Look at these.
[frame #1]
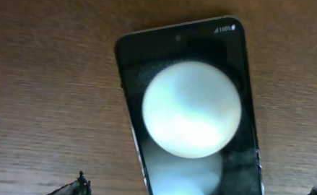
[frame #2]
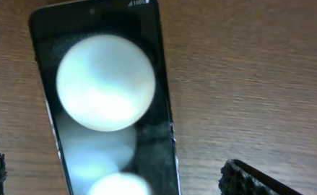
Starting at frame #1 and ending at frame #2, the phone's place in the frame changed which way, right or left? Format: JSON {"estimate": "left"}
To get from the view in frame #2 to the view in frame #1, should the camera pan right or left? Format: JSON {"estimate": "left"}
